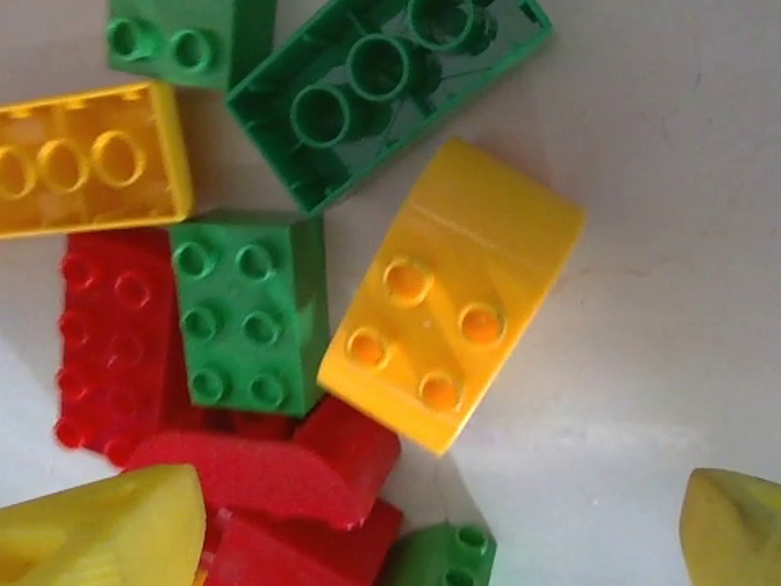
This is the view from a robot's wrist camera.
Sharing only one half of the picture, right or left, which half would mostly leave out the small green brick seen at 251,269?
right

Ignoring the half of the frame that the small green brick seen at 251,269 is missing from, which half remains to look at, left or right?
left

